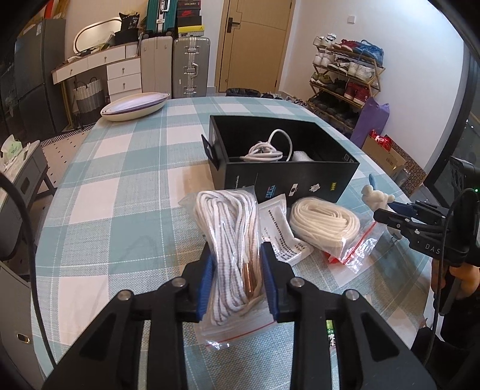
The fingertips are 1.9 inches off the work surface.
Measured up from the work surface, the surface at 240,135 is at 1.7 inches.
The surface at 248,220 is 2.4 inches above the work surface.
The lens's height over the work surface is 6.5 inches.
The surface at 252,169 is 2.6 inches above the work surface.
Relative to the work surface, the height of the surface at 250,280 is 2.0 inches.
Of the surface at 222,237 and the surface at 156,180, the surface at 156,180 is lower.
